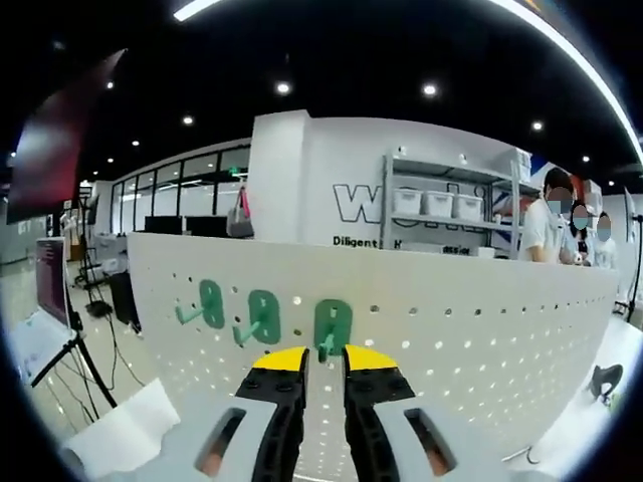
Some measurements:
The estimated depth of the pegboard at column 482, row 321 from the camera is 12 cm.
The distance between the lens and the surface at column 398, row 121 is 233 cm.
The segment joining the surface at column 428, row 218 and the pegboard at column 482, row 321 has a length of 199 cm.
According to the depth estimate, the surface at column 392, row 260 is 12 cm from the camera.
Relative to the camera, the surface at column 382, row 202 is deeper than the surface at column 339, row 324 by 234 cm.
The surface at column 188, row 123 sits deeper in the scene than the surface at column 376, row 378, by 257 cm.
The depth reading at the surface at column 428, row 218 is 186 cm.
